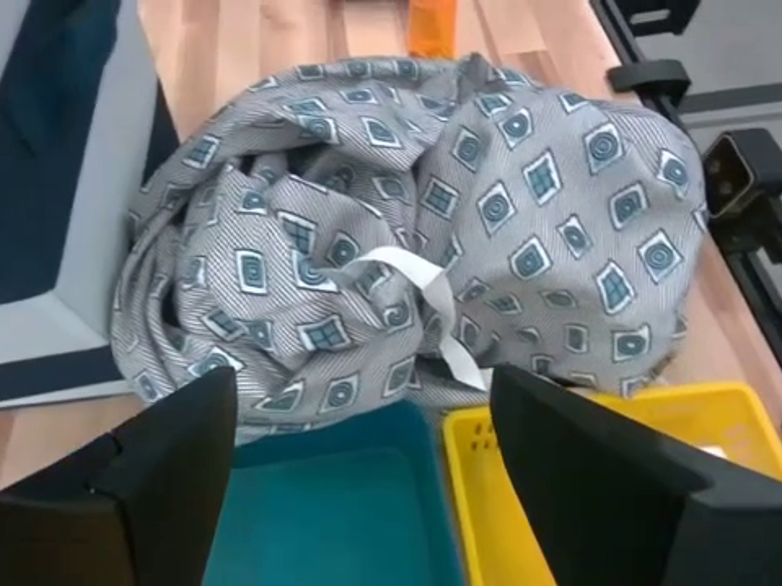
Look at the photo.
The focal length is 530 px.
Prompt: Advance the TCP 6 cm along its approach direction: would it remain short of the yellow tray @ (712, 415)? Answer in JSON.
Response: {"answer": true}

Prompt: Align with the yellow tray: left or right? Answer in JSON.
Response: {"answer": "right"}

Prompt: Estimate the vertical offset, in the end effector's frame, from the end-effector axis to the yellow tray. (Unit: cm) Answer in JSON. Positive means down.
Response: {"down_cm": 9.5}

